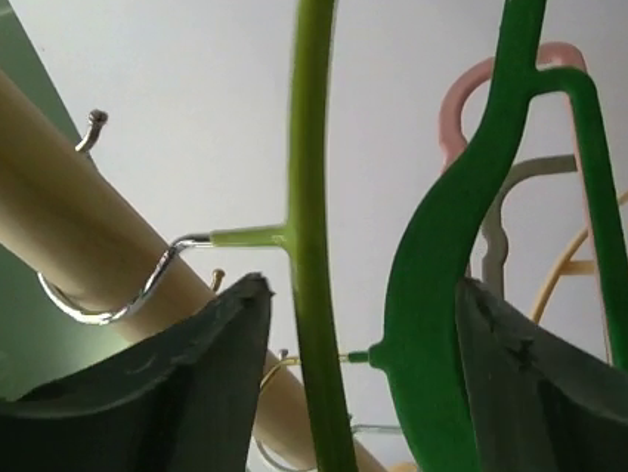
> How much further from the lens than point (470, 28) is point (105, 33)? Use a full sentence.
Relative to the camera, point (105, 33) is deeper than point (470, 28) by 5.2 in.
> How much further from the lens than point (144, 367) is point (152, 45)? Use a full sentence.
Relative to the camera, point (152, 45) is deeper than point (144, 367) by 16.7 in.
> How much further from the lens than point (466, 227) is point (483, 24)? Use a full sentence.
Relative to the camera, point (483, 24) is deeper than point (466, 227) by 8.9 in.
